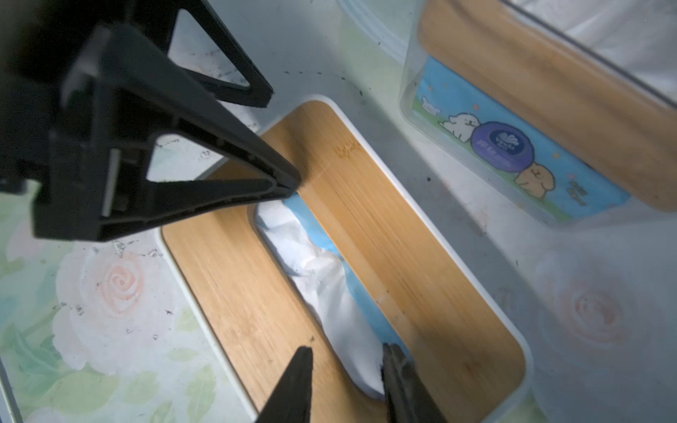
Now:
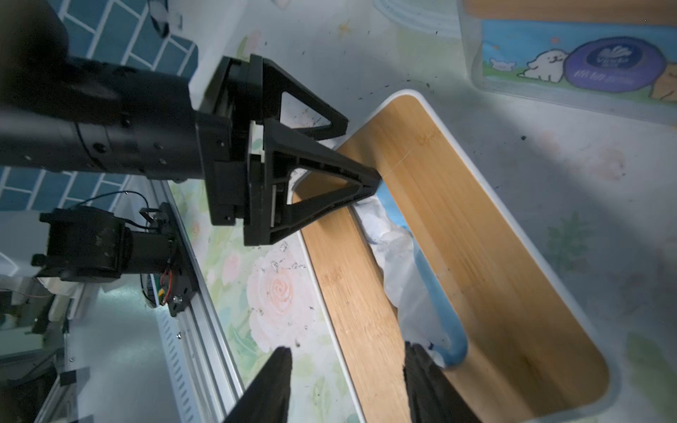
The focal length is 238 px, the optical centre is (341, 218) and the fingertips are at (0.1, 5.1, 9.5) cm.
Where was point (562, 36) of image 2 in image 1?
[481, 107]
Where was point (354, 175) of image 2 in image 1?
[268, 168]
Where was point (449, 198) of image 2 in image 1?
[377, 214]
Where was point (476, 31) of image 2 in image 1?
[419, 64]
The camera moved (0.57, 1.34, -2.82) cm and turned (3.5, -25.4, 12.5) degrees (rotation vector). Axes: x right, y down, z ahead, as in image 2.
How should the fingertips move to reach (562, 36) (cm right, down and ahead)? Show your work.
Match in image 1: (481, 107)
Lens distortion: small
Without the rotation = (481, 107) rotated by (-3.5, 25.4, -12.5) degrees = (631, 24)
Disparity in x = 631 - 562 = 69 px
Pixels from centre = 631 - 341 = 290 px
Depth = (focal length * move right - pixels from centre * move ahead) / disparity = (238 * 0.57 - 290 * (-2.82)) / 69 = (135.66 - (-817.8)) / 69 = 953.46 / 69 = 13.8 cm
Right of the camera: about 12.8 cm
Down from the camera: about -9.9 cm
Offset = (right, down, depth) - fingertips = (12.8, -9.9, 13.8) - (0.1, 5.1, 9.5) = (12.7, -15.0, 4.3) cm
Would the fingertips close on that exact spot? no
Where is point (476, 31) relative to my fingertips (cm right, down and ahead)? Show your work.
Match in image 1: (419, 64)
Lens distortion: small, but non-square pixels can throw off triangulation
Depth: about 15.5 cm
Right of the camera: about 8.8 cm
Down from the camera: about -11.4 cm
Offset = (right, down, depth) - fingertips = (8.8, -11.4, 15.5) - (0.1, 5.1, 9.5) = (8.7, -16.5, 6.0) cm
Would the fingertips close on that exact spot? no
